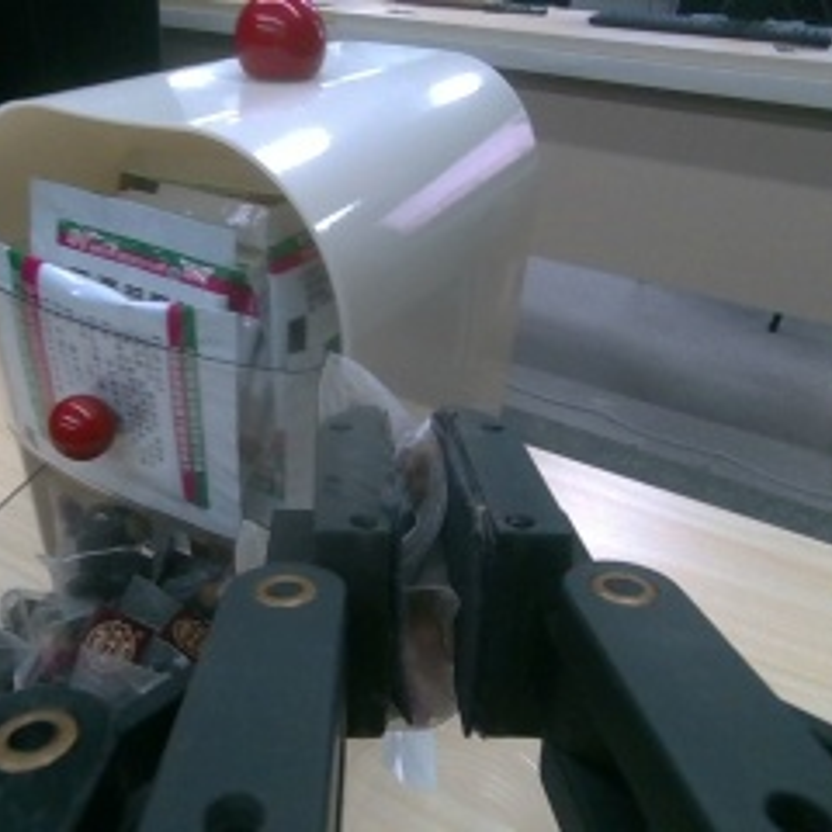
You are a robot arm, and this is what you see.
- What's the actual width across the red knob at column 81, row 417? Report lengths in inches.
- 0.6 inches
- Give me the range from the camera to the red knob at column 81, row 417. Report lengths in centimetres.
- 19.2 centimetres
